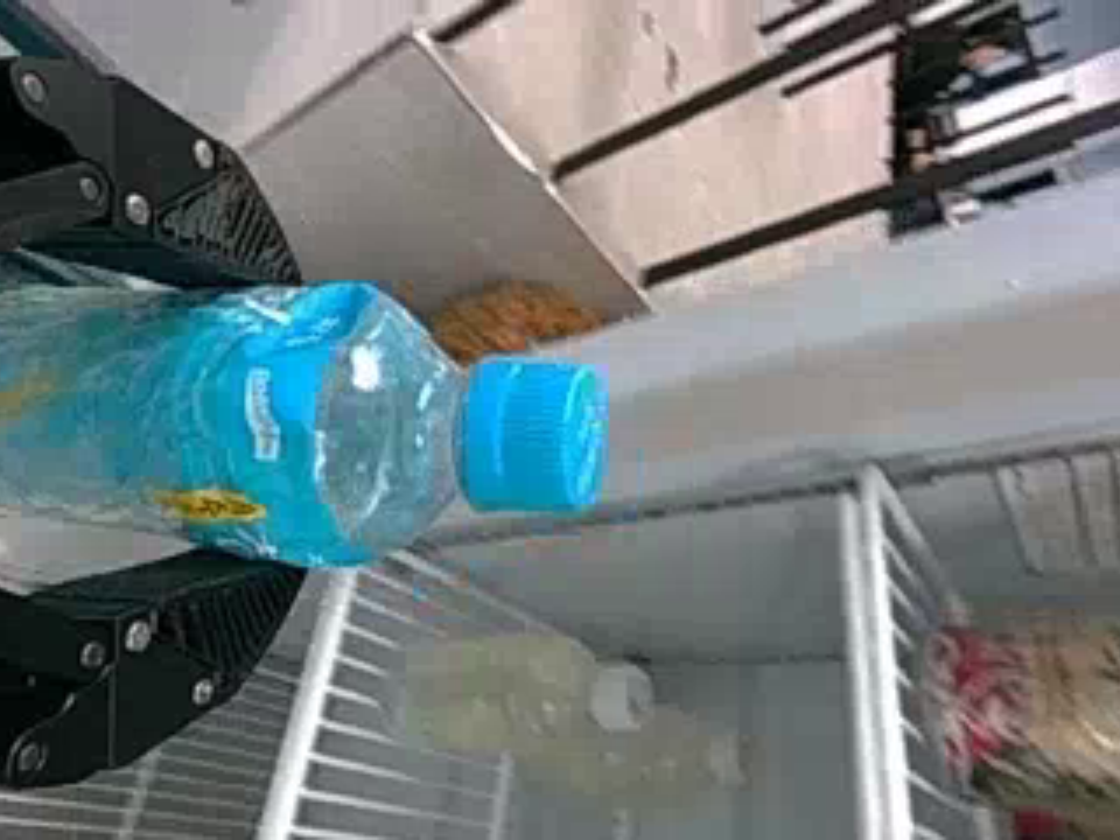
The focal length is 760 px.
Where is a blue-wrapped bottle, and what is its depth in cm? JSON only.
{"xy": [257, 421], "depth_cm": 14.6}
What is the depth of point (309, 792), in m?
0.382
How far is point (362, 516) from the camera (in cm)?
15.4
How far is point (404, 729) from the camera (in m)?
0.422
